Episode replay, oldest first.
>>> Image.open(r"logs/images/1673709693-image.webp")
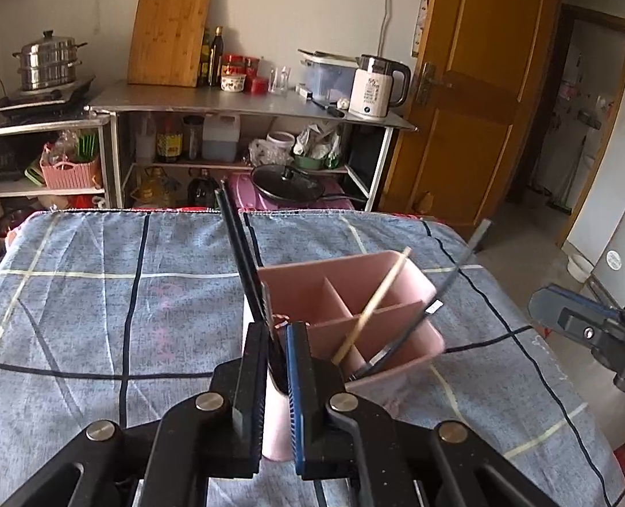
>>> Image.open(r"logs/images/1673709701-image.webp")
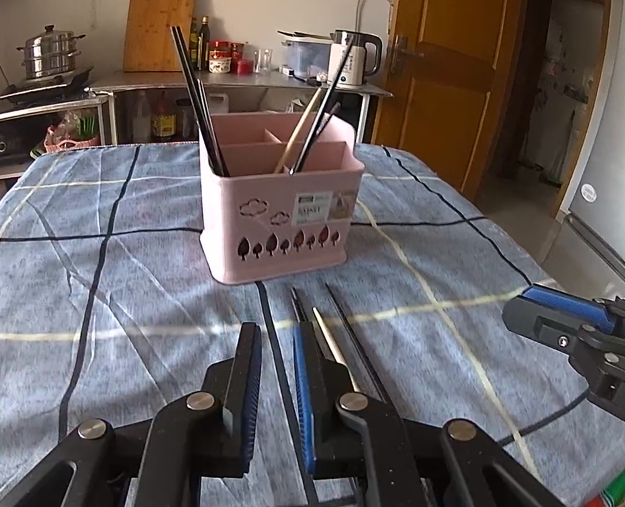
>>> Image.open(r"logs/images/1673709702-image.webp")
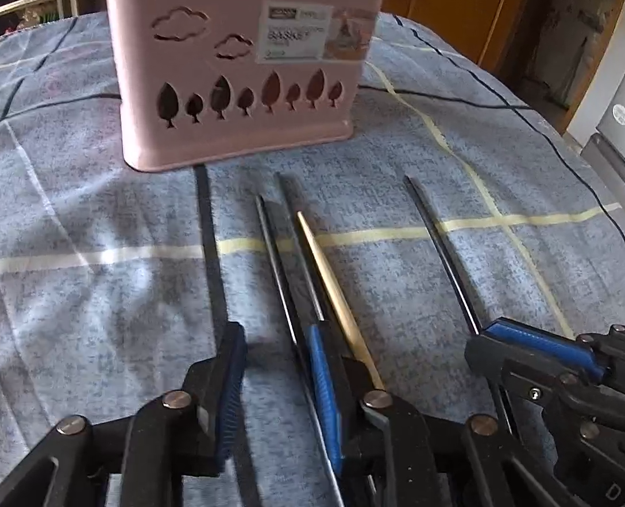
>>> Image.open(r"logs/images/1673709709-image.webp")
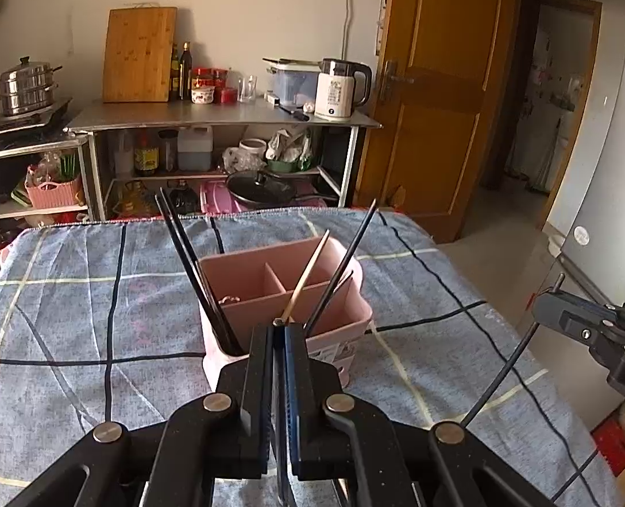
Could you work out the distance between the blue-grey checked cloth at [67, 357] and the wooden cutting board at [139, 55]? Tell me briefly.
About 138.0 cm, straight-line.

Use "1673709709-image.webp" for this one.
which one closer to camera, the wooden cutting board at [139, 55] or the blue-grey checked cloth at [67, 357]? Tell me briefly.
The nearer one is the blue-grey checked cloth.

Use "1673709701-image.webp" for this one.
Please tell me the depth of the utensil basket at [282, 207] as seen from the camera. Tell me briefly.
Approximately 31.4 cm.

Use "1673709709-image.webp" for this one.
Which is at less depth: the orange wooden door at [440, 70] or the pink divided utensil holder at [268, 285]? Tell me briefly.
The pink divided utensil holder.

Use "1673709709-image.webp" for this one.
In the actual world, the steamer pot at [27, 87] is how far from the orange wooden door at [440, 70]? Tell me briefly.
Around 174.9 cm, point to point.

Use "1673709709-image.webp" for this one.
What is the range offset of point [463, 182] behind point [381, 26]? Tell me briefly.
It's 58.5 cm deeper.

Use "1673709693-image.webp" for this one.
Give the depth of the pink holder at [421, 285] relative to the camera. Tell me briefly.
Roughly 29.3 cm from the viewpoint.

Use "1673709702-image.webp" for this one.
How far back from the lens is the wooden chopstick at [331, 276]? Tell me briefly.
Approximately 15.1 cm.

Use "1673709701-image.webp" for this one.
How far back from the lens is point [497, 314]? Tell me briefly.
Somewhere near 34.4 cm.

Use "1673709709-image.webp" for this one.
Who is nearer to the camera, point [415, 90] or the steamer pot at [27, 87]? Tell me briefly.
It looks like the steamer pot at [27, 87] is nearer.

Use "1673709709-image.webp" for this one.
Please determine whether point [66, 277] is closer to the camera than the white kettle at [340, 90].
yes

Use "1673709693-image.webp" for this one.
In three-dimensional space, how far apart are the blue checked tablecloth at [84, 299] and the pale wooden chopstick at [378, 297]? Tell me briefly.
I get 33.5 cm.

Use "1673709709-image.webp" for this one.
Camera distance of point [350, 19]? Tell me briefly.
Roughly 146.3 cm from the viewpoint.

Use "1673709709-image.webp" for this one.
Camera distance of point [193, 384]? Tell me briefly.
Maybe 34.6 cm.

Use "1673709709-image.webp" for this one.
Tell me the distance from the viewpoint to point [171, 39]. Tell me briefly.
Somewhere near 121.2 cm.

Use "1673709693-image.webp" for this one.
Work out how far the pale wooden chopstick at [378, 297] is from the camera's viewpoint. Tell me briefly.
25.8 cm from the camera.

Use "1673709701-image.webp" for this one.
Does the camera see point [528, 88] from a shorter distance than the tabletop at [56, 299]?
no

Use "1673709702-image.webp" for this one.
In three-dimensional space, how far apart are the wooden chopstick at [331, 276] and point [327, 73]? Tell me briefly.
I get 11.6 cm.

